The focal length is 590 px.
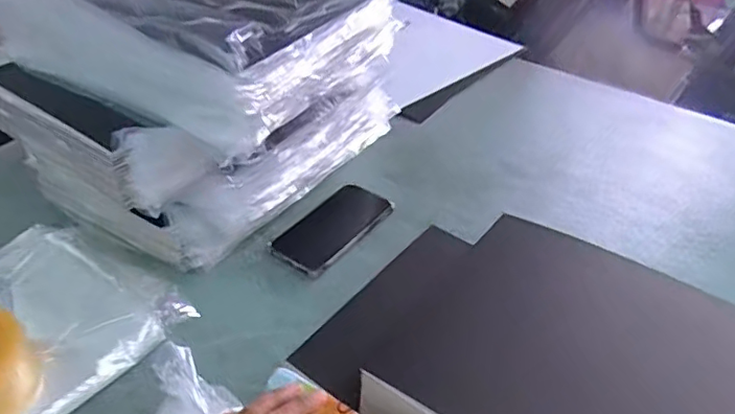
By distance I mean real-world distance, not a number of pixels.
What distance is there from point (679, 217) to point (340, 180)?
47.5 cm

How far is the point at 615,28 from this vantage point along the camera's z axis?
2.039 m

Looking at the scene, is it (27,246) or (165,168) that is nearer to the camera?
(165,168)

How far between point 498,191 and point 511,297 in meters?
0.332

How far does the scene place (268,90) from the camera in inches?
23.07

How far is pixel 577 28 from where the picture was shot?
1.989 meters

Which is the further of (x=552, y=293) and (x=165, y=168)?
(x=165, y=168)

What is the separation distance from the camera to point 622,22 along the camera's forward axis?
2.037 m

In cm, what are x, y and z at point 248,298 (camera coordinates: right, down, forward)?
(-13.9, 10.6, 66.7)

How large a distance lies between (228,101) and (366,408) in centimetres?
31.6

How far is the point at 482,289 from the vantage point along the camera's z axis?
55.9 centimetres

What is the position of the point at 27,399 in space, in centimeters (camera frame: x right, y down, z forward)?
(-31.4, 17.8, 51.4)

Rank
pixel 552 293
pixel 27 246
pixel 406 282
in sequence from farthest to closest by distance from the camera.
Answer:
pixel 27 246 > pixel 406 282 > pixel 552 293

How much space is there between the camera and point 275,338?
644mm

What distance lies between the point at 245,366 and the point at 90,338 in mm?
162

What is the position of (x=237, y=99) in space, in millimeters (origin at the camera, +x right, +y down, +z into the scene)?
(-127, -104, 567)

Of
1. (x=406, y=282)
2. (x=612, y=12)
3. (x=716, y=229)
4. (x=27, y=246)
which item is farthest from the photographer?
(x=612, y=12)

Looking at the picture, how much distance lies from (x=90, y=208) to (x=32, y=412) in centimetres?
27.1

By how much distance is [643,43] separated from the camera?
83.79 inches

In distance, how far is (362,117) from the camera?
0.804 m

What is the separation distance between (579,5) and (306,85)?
1.576 m

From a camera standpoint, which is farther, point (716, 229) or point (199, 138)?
point (716, 229)

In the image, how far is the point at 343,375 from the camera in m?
0.537
